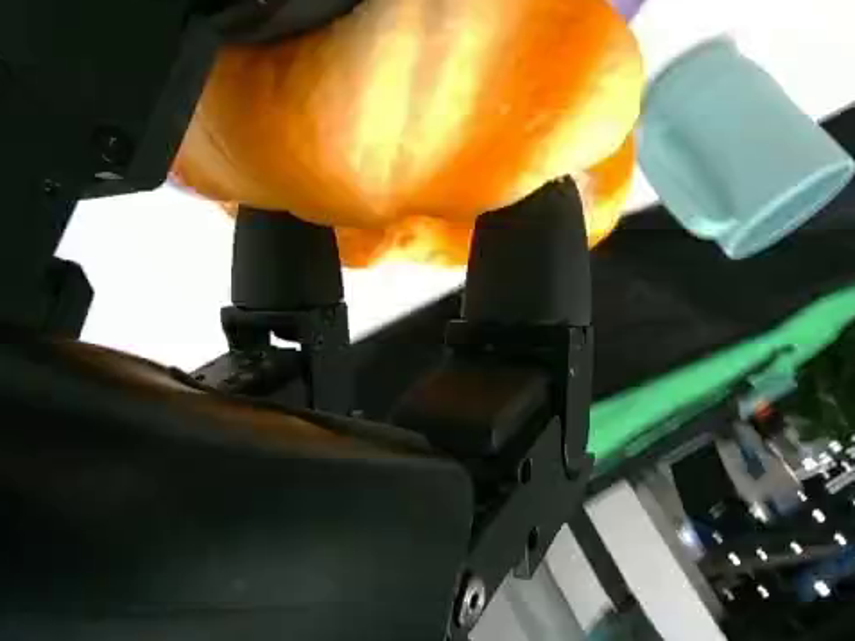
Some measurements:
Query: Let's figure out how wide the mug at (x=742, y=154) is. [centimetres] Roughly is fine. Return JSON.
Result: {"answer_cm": 8}
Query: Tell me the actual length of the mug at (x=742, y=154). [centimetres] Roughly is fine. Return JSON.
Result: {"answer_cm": 12}
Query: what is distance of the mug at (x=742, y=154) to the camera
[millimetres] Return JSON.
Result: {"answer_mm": 349}
